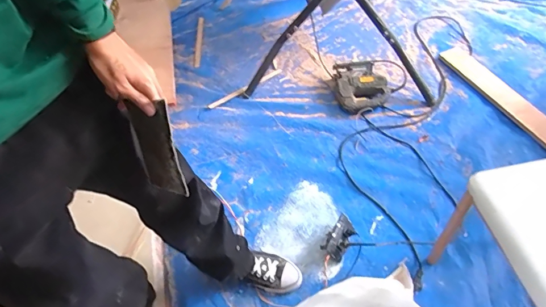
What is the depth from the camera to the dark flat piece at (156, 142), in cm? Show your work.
Edge pixels: (159, 100), (185, 196)
True size across the line of sight ≈ 15.3 cm
Size in pixels = sqrt((185 - 159)^2 + (196 - 100)^2) = 99 px
Focal length ≈ 390 px
Depth = focal length * true size / size in pixels = 390 * 15.3 / 99 = 60.3 cm
